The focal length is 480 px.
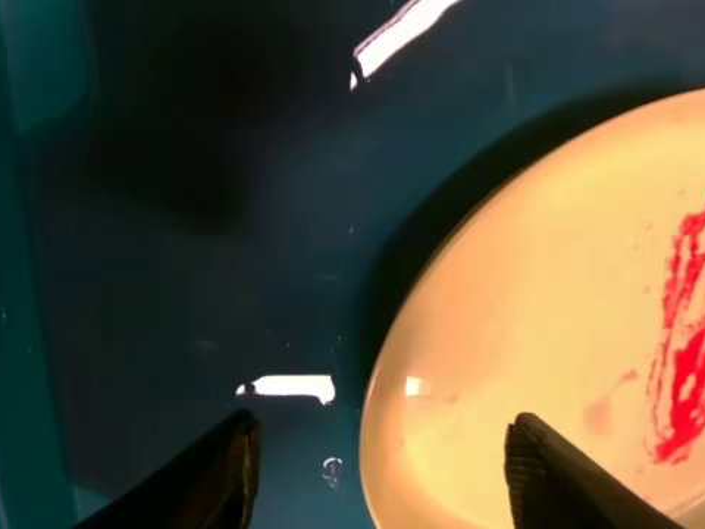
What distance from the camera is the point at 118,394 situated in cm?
14.2

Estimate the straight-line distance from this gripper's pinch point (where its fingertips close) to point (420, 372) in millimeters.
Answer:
56

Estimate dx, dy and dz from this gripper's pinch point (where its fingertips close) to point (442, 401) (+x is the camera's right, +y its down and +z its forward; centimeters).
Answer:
(2.4, 1.1, 5.9)

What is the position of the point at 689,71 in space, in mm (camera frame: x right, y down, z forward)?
(92, -53, 123)

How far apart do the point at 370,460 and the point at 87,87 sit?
5.18 inches

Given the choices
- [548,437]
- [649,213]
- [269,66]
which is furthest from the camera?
[649,213]

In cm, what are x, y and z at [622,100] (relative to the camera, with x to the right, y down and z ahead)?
(7.3, -4.4, 12.3)

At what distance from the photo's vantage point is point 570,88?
121 millimetres

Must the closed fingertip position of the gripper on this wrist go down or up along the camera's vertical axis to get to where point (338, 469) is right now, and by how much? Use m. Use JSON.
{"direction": "down", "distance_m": 0.035}

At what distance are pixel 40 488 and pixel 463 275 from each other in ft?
0.466

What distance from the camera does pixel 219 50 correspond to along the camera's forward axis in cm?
11.1

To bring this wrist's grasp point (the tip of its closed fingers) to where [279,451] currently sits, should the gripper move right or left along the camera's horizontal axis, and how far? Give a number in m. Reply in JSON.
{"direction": "left", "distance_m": 0.029}

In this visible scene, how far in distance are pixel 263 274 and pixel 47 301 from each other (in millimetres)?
56

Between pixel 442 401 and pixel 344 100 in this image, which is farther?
pixel 442 401

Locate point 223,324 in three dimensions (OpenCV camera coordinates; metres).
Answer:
(-0.036, 0.017, 0.137)

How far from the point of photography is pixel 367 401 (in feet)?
0.491

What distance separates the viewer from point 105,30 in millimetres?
107

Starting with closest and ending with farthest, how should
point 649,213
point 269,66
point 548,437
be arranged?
point 548,437
point 269,66
point 649,213

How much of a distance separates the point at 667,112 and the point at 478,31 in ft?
0.191

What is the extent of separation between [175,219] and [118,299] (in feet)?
0.091

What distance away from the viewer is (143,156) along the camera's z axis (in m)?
0.118

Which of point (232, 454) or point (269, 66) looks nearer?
point (232, 454)

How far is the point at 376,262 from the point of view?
135 millimetres

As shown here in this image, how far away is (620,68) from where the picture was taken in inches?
4.73

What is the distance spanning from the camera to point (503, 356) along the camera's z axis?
5.92 inches

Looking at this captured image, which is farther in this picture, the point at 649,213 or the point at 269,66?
the point at 649,213

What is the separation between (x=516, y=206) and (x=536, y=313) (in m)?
0.037
